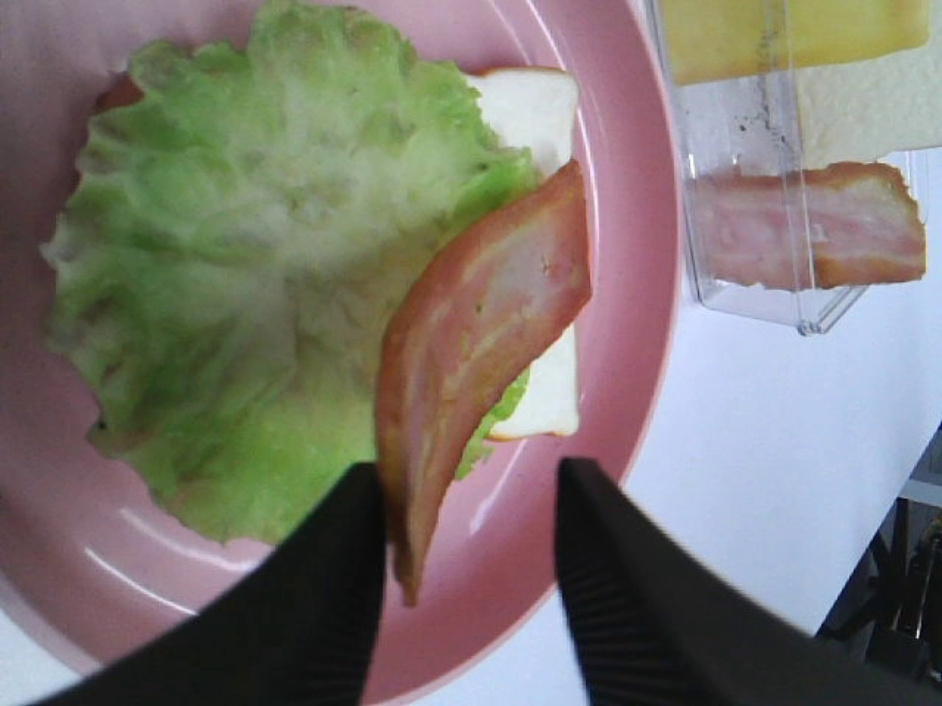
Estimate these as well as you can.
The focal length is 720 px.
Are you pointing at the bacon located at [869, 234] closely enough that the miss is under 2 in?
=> no
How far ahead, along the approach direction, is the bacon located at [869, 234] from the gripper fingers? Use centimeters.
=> 13.3 cm or so.
